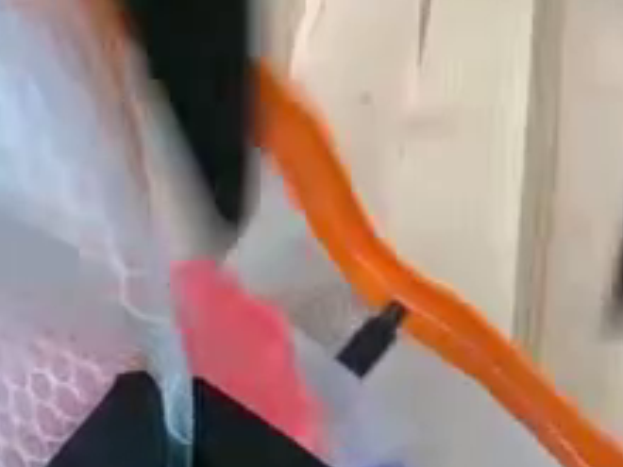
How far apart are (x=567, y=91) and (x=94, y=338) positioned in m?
0.302

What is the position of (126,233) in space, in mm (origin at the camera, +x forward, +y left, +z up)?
(105, 22, 0)

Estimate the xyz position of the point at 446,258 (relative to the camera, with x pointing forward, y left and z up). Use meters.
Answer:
(0.324, -0.042, -0.009)

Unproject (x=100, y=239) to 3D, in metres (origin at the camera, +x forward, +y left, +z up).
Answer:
(0.106, 0.025, -0.001)

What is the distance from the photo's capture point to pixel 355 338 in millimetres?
298

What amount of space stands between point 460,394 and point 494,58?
148mm

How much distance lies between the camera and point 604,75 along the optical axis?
1.256 feet

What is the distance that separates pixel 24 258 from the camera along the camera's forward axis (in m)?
0.109

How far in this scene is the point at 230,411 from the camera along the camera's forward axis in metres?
0.094

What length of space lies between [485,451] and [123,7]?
19.9 centimetres

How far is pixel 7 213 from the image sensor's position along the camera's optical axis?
0.110 meters

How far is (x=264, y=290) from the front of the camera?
12.14 inches

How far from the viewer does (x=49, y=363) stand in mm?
106

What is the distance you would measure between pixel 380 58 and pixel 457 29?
0.116ft

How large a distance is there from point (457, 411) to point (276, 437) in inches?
8.31

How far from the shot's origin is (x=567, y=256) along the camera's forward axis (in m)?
0.331

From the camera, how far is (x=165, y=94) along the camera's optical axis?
0.142m
